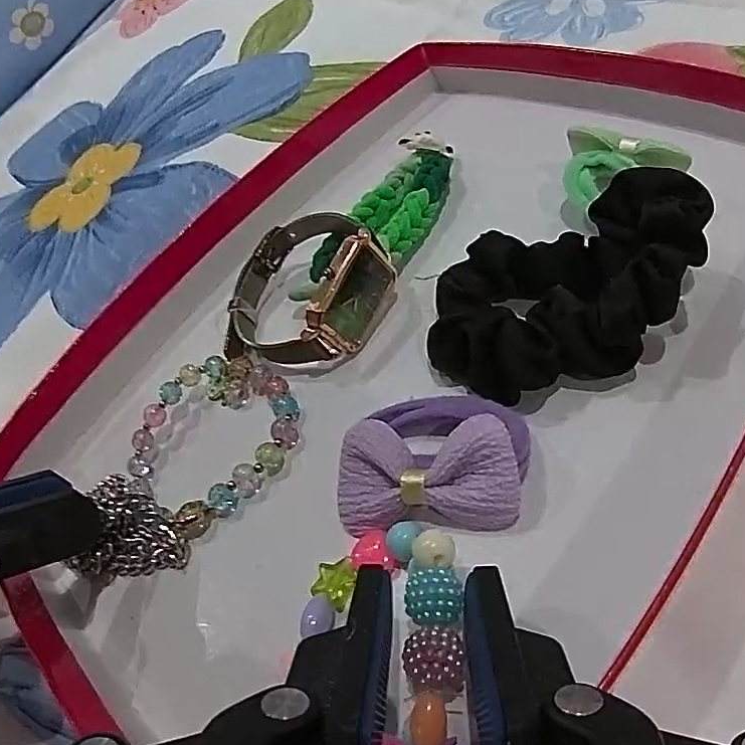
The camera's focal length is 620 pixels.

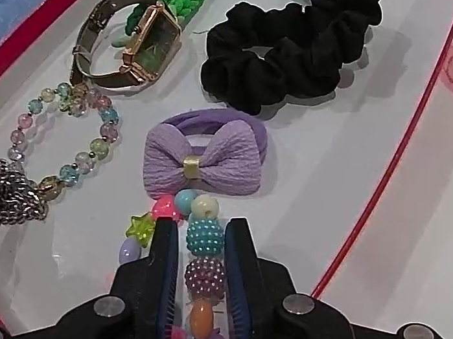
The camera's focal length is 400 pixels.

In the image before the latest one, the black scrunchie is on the right.
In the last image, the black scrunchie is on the right.
